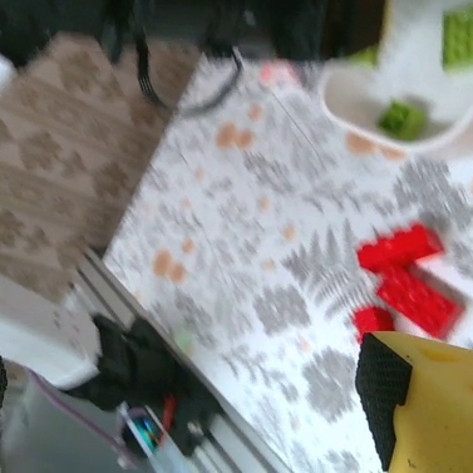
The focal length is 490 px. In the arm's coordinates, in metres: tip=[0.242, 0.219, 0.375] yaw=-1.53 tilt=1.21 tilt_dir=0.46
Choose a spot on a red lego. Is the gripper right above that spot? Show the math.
Red lego: at (404, 291)
Going straight down, the gripper lands: right of the picture
Offset right in the picture ≈ -0.089 m
Offset up in the picture ≈ 0.118 m
Picture right, in the arm's axes = (cos(yaw), sin(yaw)) = (cos(-1.53), sin(-1.53)) = (0.041, -0.999)
Picture up, in the arm's axes = (-sin(yaw), cos(yaw)) = (0.999, 0.041)
Move = offset right · picture right + offset up · picture up = -0.089 · (0.041, -0.999) + 0.118 · (0.999, 0.041) = (0.114, 0.094) m
Target = tip + move = (0.242, 0.219) + (0.114, 0.094) = (0.356, 0.313) m
Distance to move = √(0.114² + 0.094²) = 0.148 m
Lined up (within 0.02 m)? 0.148 ≥ 0.02, so no
